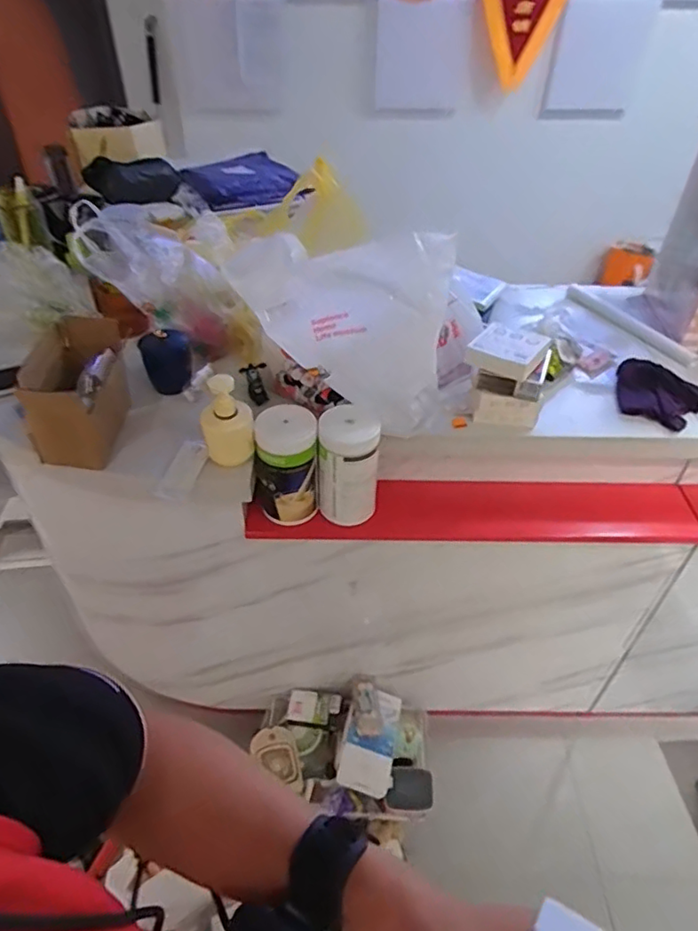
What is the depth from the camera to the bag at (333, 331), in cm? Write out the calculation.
Opposite edges: (224, 271), (453, 271)
Actual size across the line of sight ≈ 33.8 cm
Size in pixels = 453 − 224 = 229 px
Focal length ≈ 590 px
Distance = focal length × actual size ÷ size in pixels = 590 × 33.8 ÷ 229 = 87.1 cm
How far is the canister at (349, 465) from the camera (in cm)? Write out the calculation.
Opposite edges: (349, 404), (349, 527)
Actual size across the line of sight ≈ 19.4 cm
Size in pixels = 527 − 404 = 123 px
Distance = focal length × actual size ÷ size in pixels = 590 × 19.4 ÷ 123 = 93.1 cm
